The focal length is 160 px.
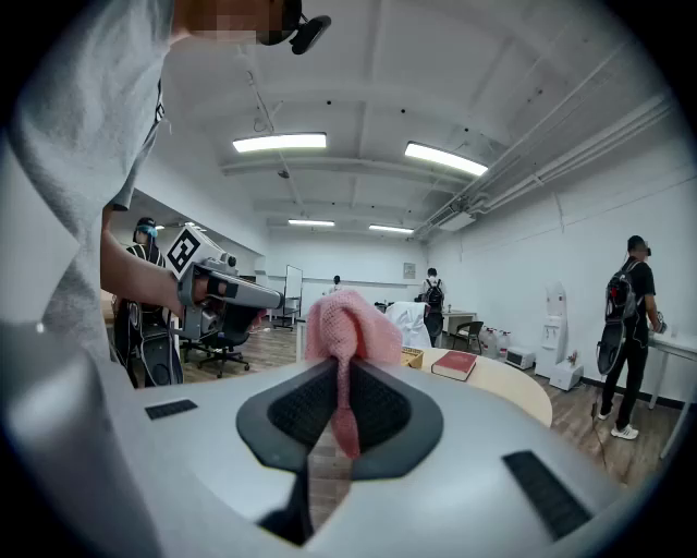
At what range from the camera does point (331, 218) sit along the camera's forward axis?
4.565 meters

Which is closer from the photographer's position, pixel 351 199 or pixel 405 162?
pixel 405 162

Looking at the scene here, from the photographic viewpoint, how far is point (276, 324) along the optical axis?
4380 mm

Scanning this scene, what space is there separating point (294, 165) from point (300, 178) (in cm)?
44.8

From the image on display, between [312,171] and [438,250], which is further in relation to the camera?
[438,250]

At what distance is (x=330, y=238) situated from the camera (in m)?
5.450

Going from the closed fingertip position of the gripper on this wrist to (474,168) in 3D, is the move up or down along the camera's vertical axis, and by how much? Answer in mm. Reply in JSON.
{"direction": "up", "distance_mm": 1543}

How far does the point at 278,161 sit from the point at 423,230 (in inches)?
168.97

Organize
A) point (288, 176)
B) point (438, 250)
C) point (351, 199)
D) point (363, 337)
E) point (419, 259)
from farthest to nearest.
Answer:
1. point (419, 259)
2. point (438, 250)
3. point (351, 199)
4. point (288, 176)
5. point (363, 337)

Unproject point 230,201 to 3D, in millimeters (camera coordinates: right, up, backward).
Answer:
(-2763, 1769, -3182)

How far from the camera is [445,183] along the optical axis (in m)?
2.905

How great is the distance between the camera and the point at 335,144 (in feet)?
8.107

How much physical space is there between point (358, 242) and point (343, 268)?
1.031 meters

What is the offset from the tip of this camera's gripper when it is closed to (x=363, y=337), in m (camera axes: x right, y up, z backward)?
(0.017, 0.011, -0.003)

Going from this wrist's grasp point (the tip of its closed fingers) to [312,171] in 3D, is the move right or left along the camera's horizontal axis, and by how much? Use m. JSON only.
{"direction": "left", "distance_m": 0.735}

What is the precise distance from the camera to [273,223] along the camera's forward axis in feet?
16.469

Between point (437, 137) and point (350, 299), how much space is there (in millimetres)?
3333

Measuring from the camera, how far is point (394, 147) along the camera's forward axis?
2.425m

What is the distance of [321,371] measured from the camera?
0.088m

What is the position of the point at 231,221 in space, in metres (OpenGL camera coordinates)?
(-2.810, 1.317, -3.376)

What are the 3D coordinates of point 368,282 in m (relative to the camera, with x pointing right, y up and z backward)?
(0.687, -0.214, -5.477)

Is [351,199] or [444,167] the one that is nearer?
[444,167]

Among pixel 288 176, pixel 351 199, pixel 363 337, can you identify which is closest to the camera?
pixel 363 337

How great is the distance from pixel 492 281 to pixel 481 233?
3.688 feet

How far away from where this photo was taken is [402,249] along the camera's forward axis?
555.8 centimetres

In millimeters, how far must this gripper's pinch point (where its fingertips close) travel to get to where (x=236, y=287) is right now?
152

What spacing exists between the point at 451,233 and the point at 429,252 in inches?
50.82
